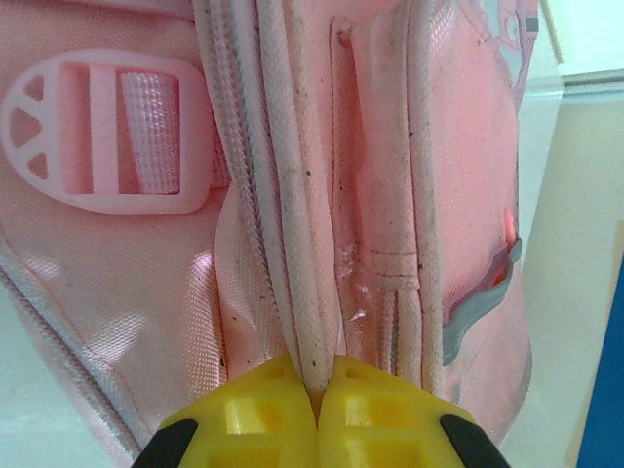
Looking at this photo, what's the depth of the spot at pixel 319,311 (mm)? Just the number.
80
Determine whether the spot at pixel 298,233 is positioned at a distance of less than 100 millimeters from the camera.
yes
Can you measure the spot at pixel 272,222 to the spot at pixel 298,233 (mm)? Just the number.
6
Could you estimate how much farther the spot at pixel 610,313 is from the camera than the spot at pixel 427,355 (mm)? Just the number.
502
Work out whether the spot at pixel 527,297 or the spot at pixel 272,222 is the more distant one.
spot at pixel 527,297
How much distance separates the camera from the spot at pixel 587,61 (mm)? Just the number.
639
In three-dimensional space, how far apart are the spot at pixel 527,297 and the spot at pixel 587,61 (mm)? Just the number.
414
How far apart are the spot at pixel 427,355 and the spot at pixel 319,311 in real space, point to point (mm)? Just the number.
42
